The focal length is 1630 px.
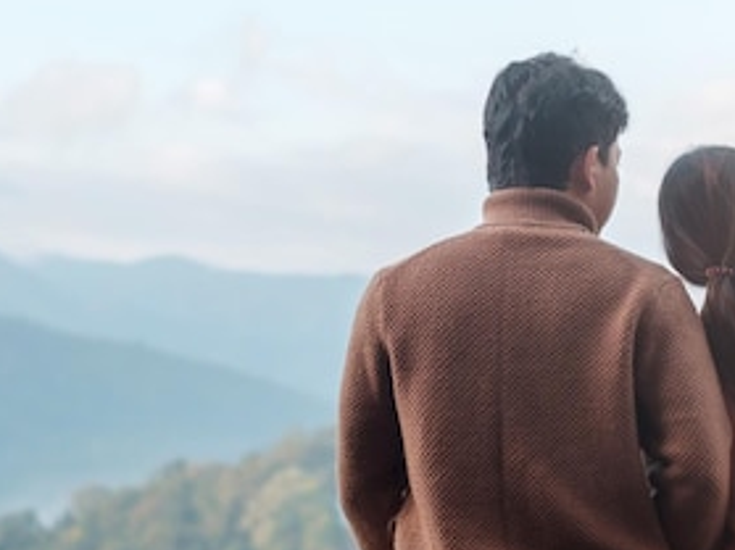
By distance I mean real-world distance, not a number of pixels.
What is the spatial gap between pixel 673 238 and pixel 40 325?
6.34m

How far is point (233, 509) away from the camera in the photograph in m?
7.53

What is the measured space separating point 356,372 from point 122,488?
5.84 m

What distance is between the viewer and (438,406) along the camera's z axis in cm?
189

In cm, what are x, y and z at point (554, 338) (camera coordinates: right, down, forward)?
(22, 7, 188)

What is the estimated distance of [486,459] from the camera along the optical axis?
1871 millimetres

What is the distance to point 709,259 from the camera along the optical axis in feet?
6.46

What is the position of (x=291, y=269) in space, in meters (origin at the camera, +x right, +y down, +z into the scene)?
(-0.37, -0.03, 8.00)

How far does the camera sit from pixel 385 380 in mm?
1959

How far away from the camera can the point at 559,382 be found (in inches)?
73.7

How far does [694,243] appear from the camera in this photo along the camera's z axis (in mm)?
1969

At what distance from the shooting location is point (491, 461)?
1870mm

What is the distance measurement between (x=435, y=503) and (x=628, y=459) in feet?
0.75

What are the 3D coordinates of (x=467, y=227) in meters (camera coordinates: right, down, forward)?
(0.12, -0.06, 1.98)

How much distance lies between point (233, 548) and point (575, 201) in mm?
5571

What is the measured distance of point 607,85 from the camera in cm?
201

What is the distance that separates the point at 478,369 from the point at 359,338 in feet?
0.52

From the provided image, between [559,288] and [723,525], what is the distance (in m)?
0.34
